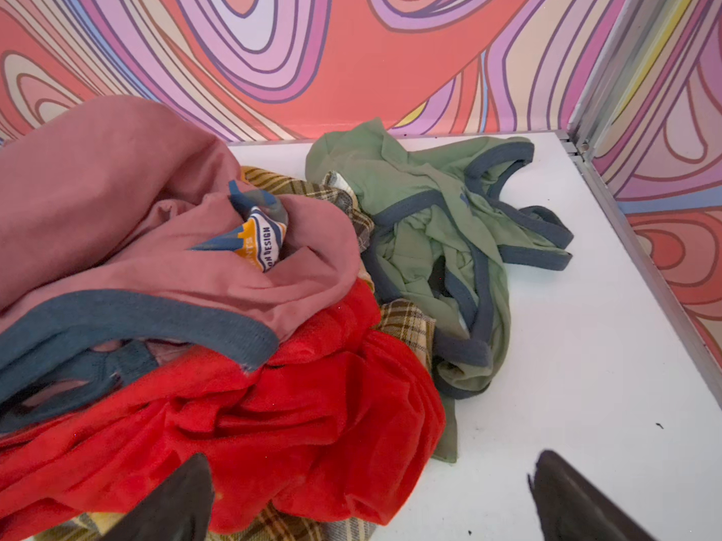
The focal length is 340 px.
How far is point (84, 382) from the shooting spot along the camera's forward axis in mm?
183

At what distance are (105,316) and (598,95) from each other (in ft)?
1.89

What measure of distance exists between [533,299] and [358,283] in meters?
0.19

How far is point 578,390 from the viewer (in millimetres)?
275

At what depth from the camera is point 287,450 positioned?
0.17 metres

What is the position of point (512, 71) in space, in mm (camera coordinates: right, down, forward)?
(202, -248, 454)

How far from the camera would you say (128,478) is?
0.18 meters

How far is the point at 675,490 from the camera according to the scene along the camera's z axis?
234 millimetres

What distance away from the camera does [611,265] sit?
1.134 feet

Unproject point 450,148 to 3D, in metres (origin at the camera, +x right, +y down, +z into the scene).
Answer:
(0.100, -0.127, 0.380)

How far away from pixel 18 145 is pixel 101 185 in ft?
0.16

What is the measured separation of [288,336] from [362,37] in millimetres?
398

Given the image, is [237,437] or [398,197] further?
[398,197]

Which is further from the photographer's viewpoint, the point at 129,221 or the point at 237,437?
the point at 129,221

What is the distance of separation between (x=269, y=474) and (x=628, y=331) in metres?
0.32

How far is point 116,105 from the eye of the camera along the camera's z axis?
199mm

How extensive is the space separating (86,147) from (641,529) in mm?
263

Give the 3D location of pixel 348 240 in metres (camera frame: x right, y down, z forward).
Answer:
(-0.009, -0.020, 0.243)

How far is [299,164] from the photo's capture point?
45.4 cm

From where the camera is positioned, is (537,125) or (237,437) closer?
(237,437)

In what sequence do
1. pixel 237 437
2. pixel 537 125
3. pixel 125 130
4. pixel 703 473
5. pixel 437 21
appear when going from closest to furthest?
pixel 237 437, pixel 125 130, pixel 703 473, pixel 437 21, pixel 537 125

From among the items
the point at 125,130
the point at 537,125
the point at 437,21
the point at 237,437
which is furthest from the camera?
the point at 537,125

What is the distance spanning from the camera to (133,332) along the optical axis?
0.16m
